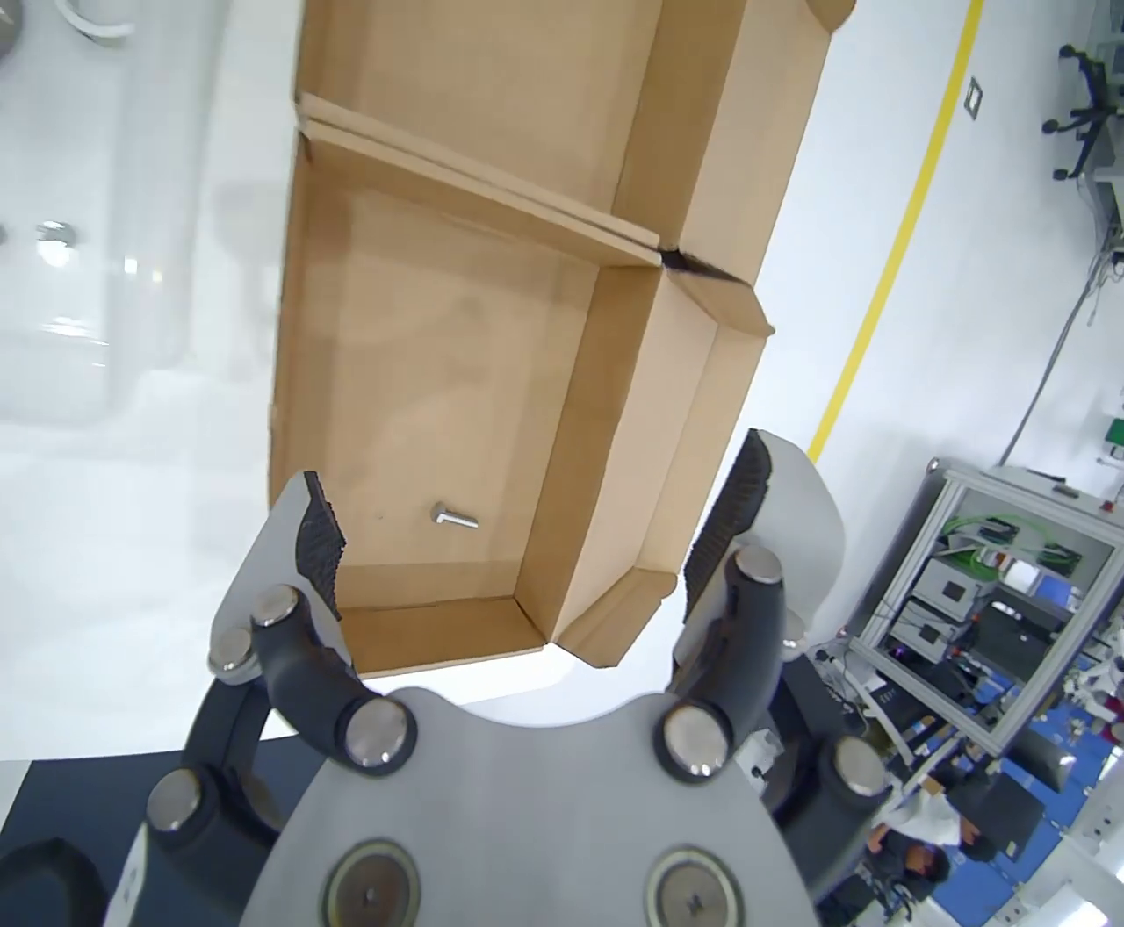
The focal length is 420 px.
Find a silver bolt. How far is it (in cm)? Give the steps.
Position in the image: (439, 513)
Edge pixels: (431, 509), (472, 529)
Apparent span = sqrt((472 - 431)^2 + (529 - 509)^2) = 46 px
Real span: about 3.9 cm
Depth = focal length * real span / apparent span = 420 * 3.9 / 46 = 35.6 cm
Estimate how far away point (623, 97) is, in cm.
28.5
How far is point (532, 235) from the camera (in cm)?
27.6
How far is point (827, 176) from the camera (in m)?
1.234
